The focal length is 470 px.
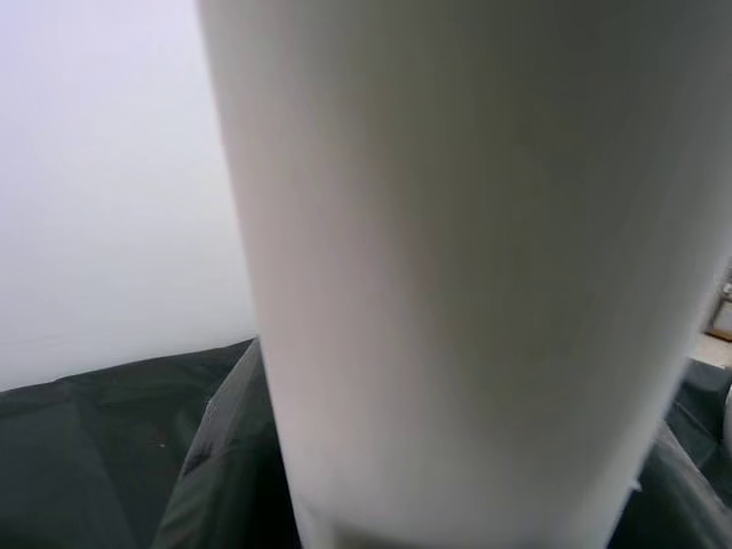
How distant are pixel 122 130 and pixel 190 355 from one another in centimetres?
28.0

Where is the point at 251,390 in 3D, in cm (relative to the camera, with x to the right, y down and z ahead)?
(-1.8, 1.8, 7.0)

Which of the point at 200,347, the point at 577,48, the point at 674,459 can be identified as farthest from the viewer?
the point at 200,347

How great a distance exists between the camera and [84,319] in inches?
19.15

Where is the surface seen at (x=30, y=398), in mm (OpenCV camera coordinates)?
(-346, 130, 468)

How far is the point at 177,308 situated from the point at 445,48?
0.57 metres

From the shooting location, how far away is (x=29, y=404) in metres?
0.47

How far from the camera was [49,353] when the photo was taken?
18.54 inches

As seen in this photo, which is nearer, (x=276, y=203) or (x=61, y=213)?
(x=276, y=203)

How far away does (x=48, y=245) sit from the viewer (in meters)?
0.45

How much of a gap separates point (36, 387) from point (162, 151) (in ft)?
0.90

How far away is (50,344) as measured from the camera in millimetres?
470

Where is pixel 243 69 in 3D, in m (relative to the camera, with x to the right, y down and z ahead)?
(-0.013, -0.020, 0.047)

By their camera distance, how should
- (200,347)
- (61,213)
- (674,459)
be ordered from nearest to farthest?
(674,459)
(61,213)
(200,347)

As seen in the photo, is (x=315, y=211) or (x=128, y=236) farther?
(x=128, y=236)

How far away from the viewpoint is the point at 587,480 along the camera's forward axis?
6.2cm

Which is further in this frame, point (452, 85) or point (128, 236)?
point (128, 236)

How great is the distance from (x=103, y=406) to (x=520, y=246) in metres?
0.57

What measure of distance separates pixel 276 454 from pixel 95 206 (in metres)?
0.49

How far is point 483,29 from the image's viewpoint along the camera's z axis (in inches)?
1.71

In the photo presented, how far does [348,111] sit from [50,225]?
50.5 cm

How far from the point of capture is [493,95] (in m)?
0.04

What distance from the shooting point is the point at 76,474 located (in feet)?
1.41
